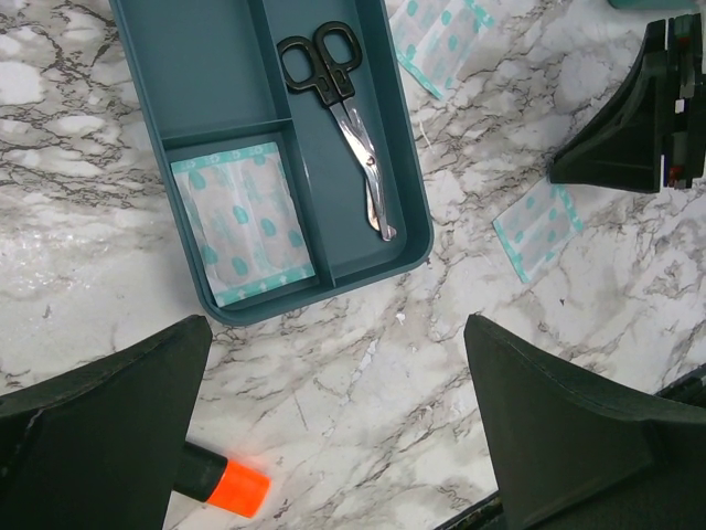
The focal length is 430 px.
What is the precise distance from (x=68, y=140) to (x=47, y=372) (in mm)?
124

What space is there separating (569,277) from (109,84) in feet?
1.26

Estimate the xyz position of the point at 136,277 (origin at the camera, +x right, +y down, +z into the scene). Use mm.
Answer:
(-125, 4, 244)

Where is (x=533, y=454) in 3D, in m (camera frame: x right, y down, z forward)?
(0.039, 0.040, 0.094)

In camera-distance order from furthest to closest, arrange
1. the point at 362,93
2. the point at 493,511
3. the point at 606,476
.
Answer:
the point at 493,511, the point at 362,93, the point at 606,476

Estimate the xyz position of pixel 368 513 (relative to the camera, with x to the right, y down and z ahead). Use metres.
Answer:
(0.009, 0.180, 0.317)

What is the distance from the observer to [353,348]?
0.30 meters

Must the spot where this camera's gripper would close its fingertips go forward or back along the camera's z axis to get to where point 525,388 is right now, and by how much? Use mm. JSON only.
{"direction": "back", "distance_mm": 51}

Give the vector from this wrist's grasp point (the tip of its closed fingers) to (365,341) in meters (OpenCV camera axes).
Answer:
(0.013, 0.032, 0.160)

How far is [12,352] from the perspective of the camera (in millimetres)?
221

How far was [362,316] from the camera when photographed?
307 millimetres

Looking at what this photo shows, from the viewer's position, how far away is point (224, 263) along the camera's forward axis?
263 millimetres

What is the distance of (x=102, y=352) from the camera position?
0.782 ft

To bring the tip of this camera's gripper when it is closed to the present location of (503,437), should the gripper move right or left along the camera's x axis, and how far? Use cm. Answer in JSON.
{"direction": "right", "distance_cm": 4.5}

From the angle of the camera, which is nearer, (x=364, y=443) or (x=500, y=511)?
(x=364, y=443)

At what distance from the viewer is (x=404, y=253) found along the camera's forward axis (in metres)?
0.31

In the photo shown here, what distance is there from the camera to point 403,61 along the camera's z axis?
311 millimetres

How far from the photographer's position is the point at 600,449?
0.225 ft

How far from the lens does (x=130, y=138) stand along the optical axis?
0.24 m

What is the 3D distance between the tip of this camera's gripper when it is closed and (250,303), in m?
0.14

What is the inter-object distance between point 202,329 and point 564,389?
0.11m

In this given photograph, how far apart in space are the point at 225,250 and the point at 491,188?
21.6 cm

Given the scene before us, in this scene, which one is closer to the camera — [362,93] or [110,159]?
[110,159]

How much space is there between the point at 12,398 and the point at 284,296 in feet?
0.65

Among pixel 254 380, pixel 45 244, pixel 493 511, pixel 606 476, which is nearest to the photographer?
pixel 606 476

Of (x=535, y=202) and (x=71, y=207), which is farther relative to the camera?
(x=535, y=202)

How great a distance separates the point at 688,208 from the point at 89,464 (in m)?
0.58
